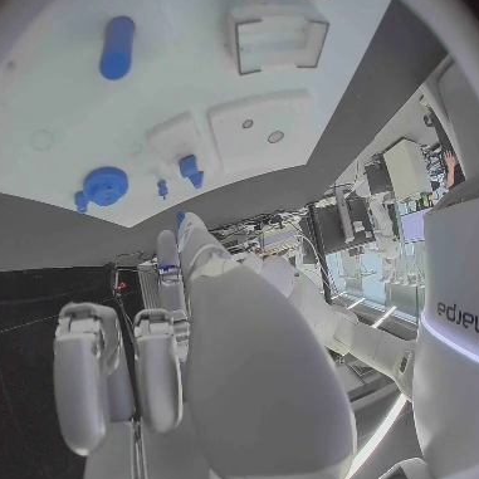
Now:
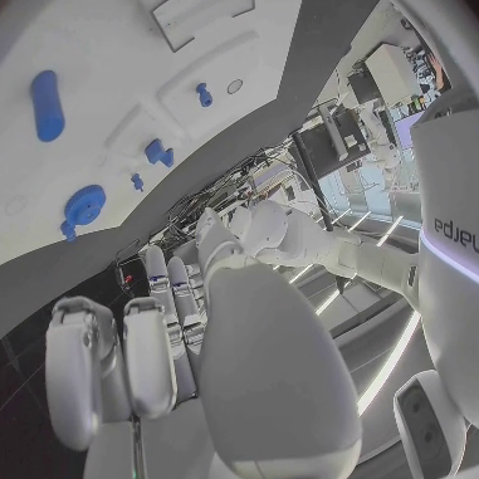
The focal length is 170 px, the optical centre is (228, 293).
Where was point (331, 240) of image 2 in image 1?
[330, 313]
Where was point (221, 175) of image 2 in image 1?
[237, 222]
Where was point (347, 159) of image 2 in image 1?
[352, 242]
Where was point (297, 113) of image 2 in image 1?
[319, 185]
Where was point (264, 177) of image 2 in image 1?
[274, 239]
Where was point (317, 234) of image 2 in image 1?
[318, 304]
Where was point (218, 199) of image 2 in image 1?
[228, 243]
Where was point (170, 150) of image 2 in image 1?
[201, 173]
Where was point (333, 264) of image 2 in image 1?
[329, 337]
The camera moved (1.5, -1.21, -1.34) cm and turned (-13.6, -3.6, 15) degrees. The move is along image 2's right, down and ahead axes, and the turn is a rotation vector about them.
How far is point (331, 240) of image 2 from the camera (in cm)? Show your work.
Match in image 1: (330, 313)
Lens distortion: too large to triangulate
Estimated depth ≈ 41.1 cm
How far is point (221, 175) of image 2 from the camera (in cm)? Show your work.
Match in image 1: (237, 222)
Lens distortion: too large to triangulate
Estimated depth ≈ 53.4 cm
